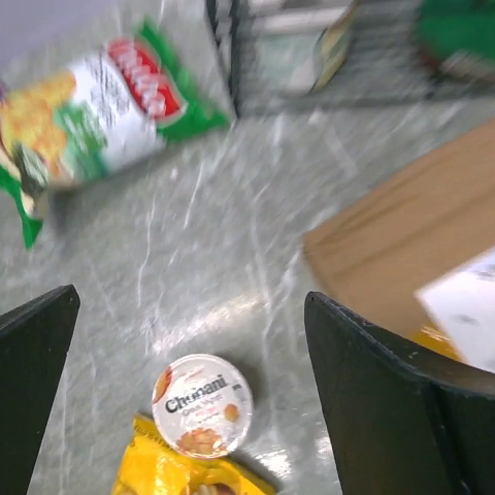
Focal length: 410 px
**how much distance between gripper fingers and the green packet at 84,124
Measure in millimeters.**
roughly 321 millimeters

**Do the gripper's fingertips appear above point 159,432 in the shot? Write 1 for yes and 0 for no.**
1

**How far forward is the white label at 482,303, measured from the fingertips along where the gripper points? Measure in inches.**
roughly 2.1 inches

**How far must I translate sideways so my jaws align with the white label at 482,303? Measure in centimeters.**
right 17.9 centimeters

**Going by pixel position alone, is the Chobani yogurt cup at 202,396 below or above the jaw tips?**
below

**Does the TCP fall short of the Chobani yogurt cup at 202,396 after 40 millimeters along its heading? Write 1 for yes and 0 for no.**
1

